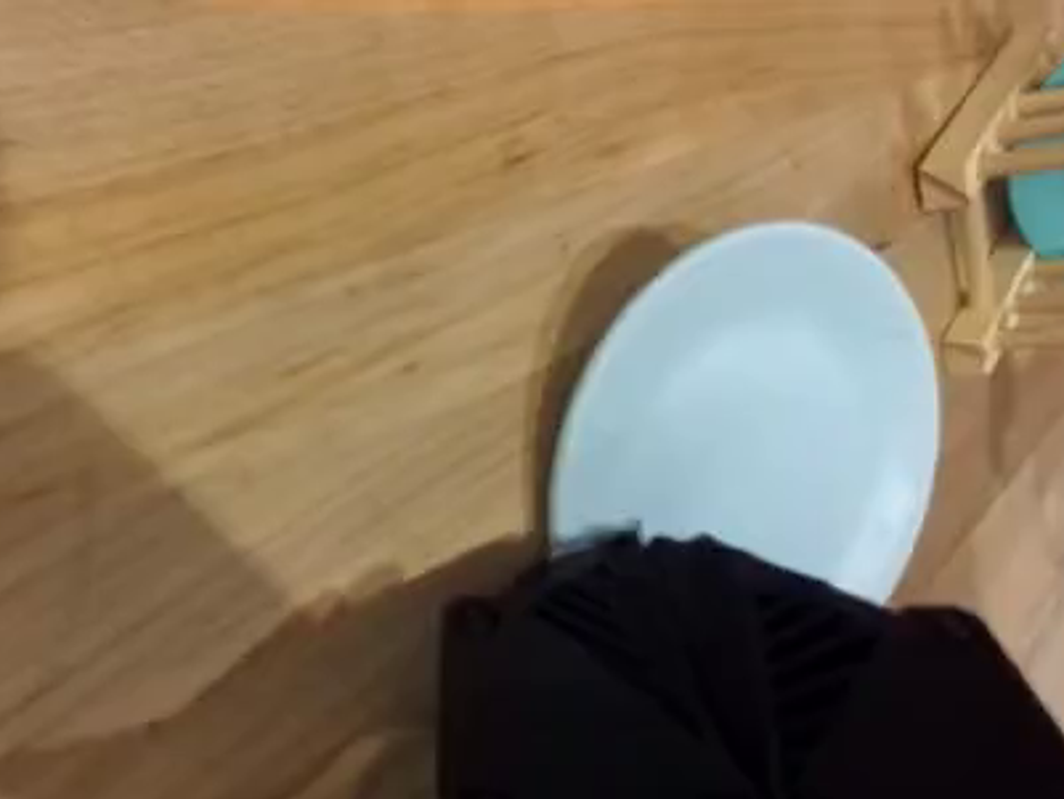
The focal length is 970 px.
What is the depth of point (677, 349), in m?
0.17
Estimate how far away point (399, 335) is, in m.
0.17
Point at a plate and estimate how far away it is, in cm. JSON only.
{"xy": [752, 412], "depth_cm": 18.7}
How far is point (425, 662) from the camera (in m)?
0.18
